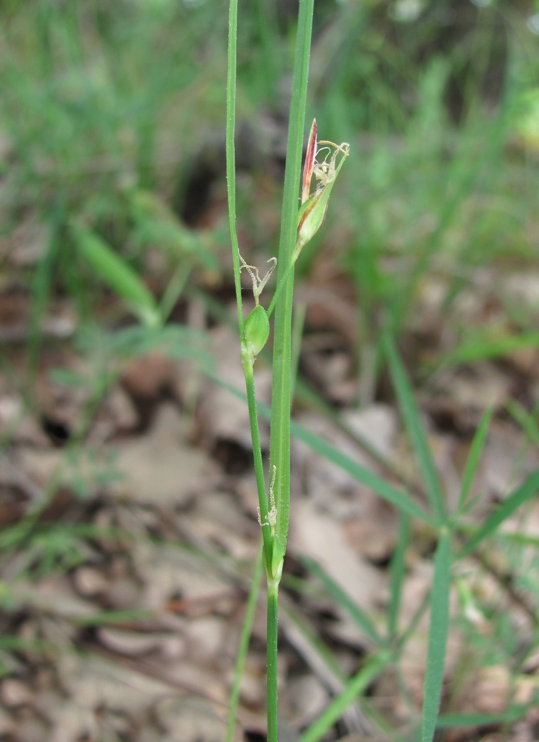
The spot at pixel (44, 570) — depth? Report lengths in metres.
0.145 m
How far is the green seed capsule near (256, 330) from me, looking through this camera? Report lengths in metres.
0.078 m
Could you tell me how far apart the green seed capsule near (256, 330) and the reddish spikelet near (309, 162) really are? Report lengths in metres.
0.015 m
